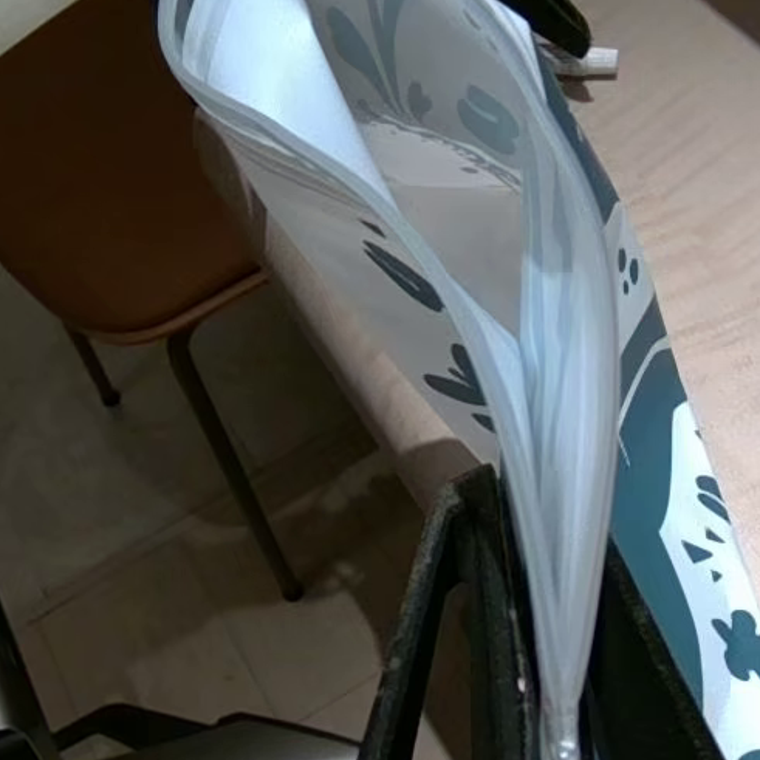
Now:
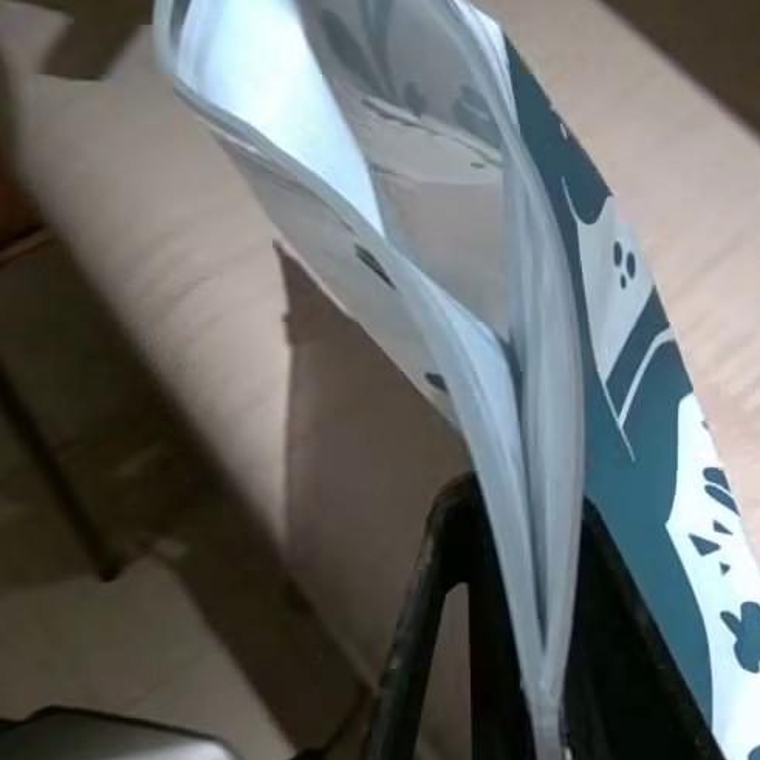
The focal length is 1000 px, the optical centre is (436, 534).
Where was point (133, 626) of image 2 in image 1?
[314, 644]
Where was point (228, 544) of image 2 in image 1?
[404, 570]
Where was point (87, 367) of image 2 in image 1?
[281, 401]
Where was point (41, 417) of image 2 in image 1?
[237, 446]
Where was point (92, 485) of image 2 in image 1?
[281, 510]
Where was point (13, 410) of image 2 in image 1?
[218, 440]
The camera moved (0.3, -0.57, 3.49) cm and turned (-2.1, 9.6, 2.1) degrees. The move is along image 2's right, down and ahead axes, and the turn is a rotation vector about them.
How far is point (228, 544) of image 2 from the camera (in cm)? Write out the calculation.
Same point in image 1: (404, 570)
Lens distortion: small
Without the rotation = (404, 570) rotated by (2.1, -9.6, -2.1) degrees = (235, 538)
Shift in x = 235 - 228 = 7 px, too small to triangulate
Depth by eye ≈ 115.9 cm
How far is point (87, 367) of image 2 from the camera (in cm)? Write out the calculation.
Same point in image 1: (281, 401)
Lens distortion: small
Without the rotation = (281, 401) rotated by (2.1, -9.6, -2.1) degrees = (96, 366)
Shift in x = 96 - 87 = 9 px, too small to triangulate
Depth by eye ≈ 126.0 cm
